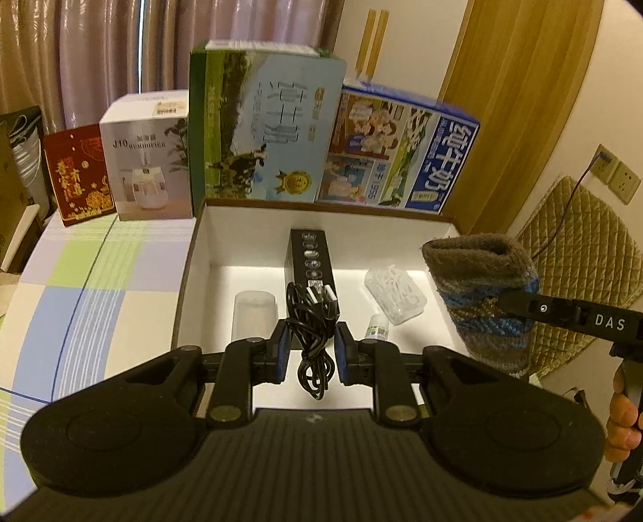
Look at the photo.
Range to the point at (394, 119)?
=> The estimated depth of the point at (394, 119) from the camera is 44.5 centimeters.
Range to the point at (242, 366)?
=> The estimated depth of the point at (242, 366) from the camera is 8.3 centimeters.
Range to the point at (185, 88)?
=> The estimated depth of the point at (185, 88) from the camera is 108.3 centimeters.
